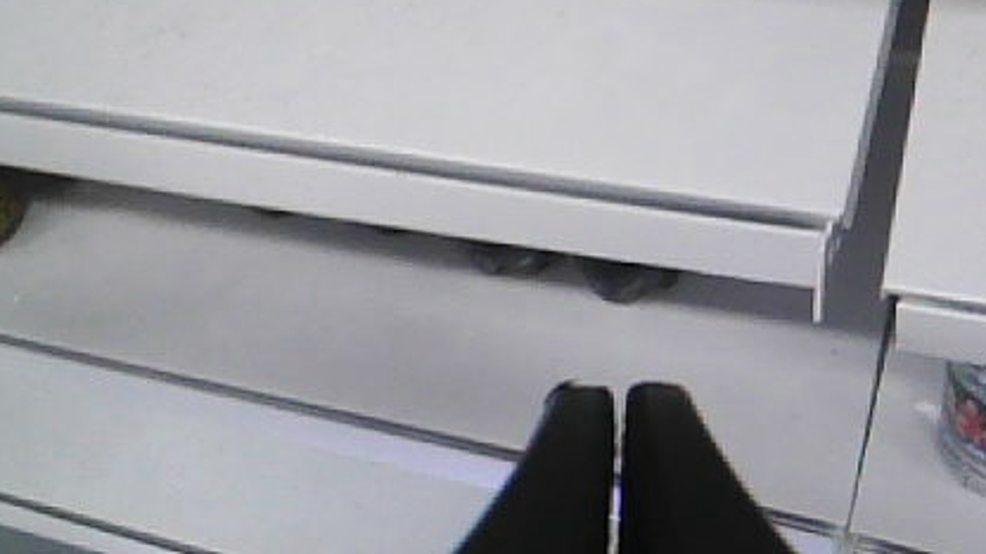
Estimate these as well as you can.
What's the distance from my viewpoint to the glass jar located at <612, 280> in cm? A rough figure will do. 74
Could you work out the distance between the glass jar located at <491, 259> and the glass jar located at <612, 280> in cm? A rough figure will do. 9
